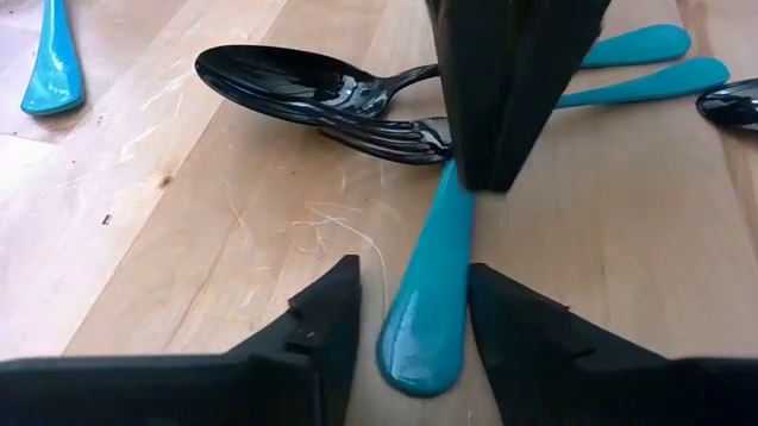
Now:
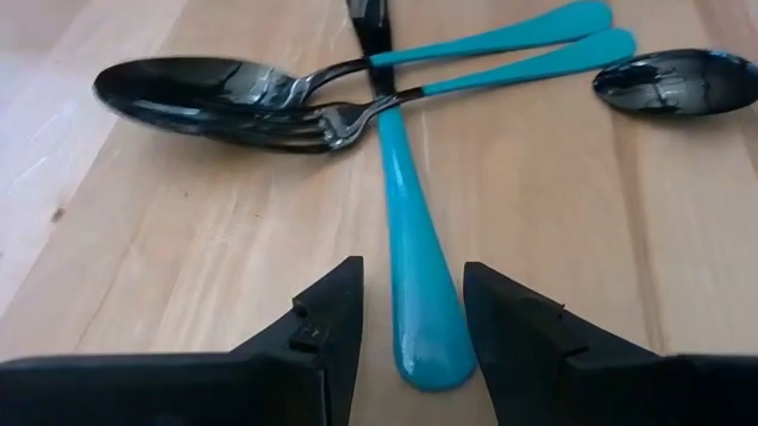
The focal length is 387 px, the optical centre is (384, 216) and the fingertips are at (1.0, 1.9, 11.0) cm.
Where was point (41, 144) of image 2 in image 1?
[151, 113]
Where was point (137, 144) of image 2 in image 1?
[244, 122]
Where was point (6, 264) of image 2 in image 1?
[114, 226]
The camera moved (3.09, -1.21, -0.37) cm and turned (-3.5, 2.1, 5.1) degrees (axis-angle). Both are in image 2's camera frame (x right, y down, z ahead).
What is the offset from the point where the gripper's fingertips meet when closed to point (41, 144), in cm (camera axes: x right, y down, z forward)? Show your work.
Match in image 1: (151, 113)
Lens distortion: small
Corrected for the turn = (151, 113) rotated by (3.5, -2.1, -5.1) degrees = (117, 107)
Shift in x = 117 - 41 = 76 px
Pixels from centre = 117 - 384 = -267 px
Depth = (focal length * move right - pixels from centre * move ahead) / shift = (387 * 3.09 - (-267) * (-0.37)) / 76 = (1195.83 - 98.79) / 76 = 1097.04 / 76 = 14.4 cm
Right of the camera = (x - centre x) * depth / focal length = (41 - 384) * 14.4 / 387 = -12.8 cm
Down from the camera = (y - centre y) * depth / focal length = (144 - 216) * 14.4 / 387 = -2.7 cm
Offset = (right, down, depth) - fingertips = (-12.8, -2.7, 14.4) - (1.0, 1.9, 11.0) = (-13.8, -4.6, 3.4) cm
Would the fingertips close on that exact spot? no
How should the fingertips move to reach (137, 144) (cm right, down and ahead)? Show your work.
Match in image 1: (244, 122)
Lens distortion: small
Corrected for the turn = (244, 122) rotated by (3.5, -2.1, -5.1) degrees = (216, 109)
Shift in x = 216 - 137 = 79 px
Pixels from centre = 216 - 384 = -168 px
Depth = (focal length * move right - pixels from centre * move ahead) / shift = (387 * 3.09 - (-168) * (-0.37)) / 79 = (1195.83 - 62.16) / 79 = 1133.67 / 79 = 14.4 cm
Right of the camera = (x - centre x) * depth / focal length = (137 - 384) * 14.4 / 387 = -9.2 cm
Down from the camera = (y - centre y) * depth / focal length = (144 - 216) * 14.4 / 387 = -2.7 cm
Offset = (right, down, depth) - fingertips = (-9.2, -2.7, 14.4) - (1.0, 1.9, 11.0) = (-10.2, -4.6, 3.4) cm
Would the fingertips close on that exact spot? no
